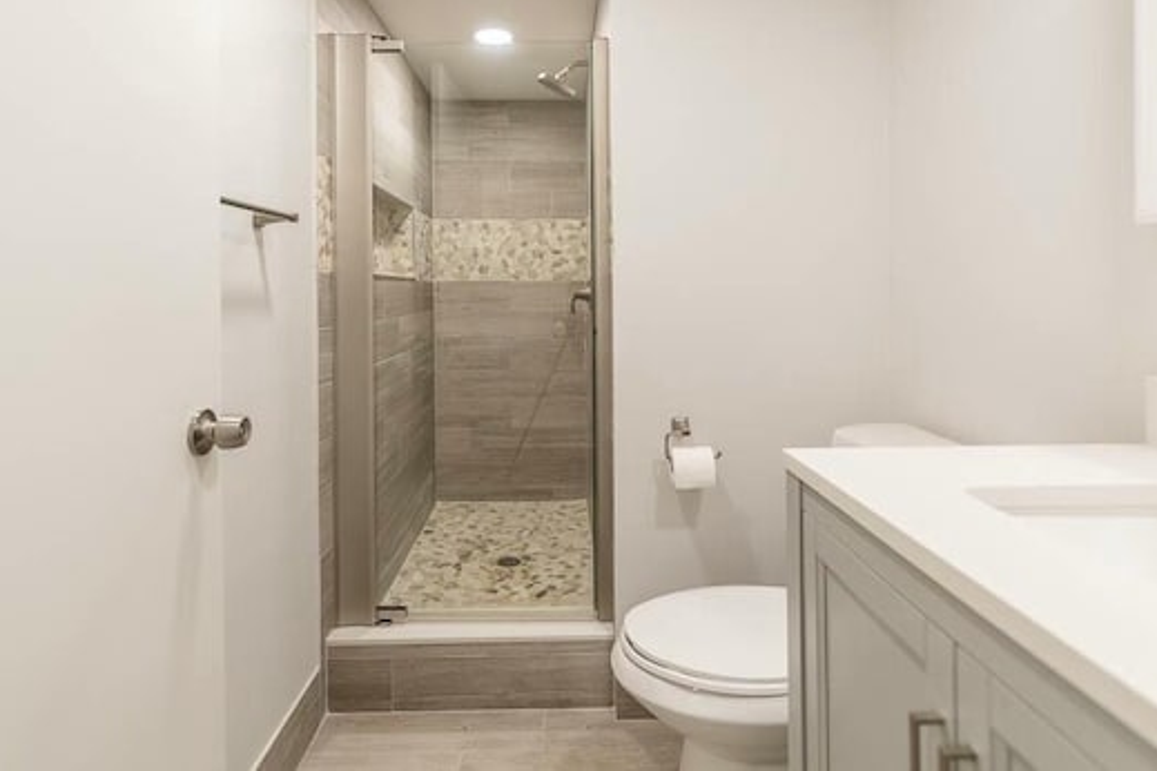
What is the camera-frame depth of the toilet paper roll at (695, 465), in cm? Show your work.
Edges: (668, 467), (716, 467)
Physical span across the line of sight ≈ 12.6 cm
Span in pixels = 716 - 668 = 48 px
Focal length ≈ 720 px
Distance from the camera = focal length * physical span / span in pixels = 720 * 12.6 / 48 = 189.0 cm
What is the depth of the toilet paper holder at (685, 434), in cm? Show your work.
Edges: (663, 451), (722, 451)
Physical span across the line of sight ≈ 16.4 cm
Span in pixels = 722 - 663 = 59 px
Distance from the camera = focal length * physical span / span in pixels = 720 * 16.4 / 59 = 200.1 cm
